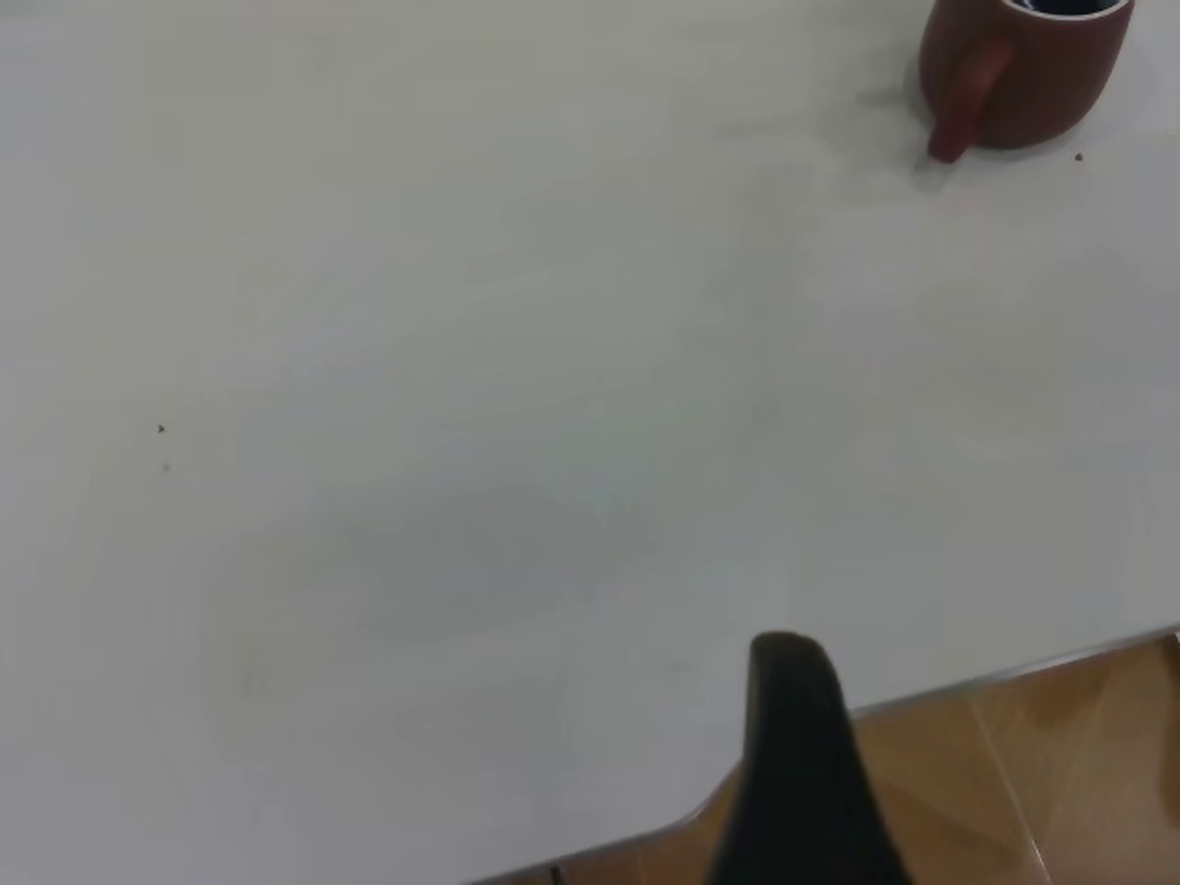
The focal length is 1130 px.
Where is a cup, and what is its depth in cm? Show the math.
Location: (1024, 83)
Edges: (919, 82), (1107, 82)
Apparent size = 1107 − 919 = 188 px
True size ≈ 9.1 cm
Distance from the camera = focal length × true size ÷ apparent size = 1130 × 9.1 ÷ 188 = 54.7 cm
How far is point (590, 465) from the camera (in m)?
0.526
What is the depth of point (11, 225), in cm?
59.2
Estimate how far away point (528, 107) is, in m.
0.621
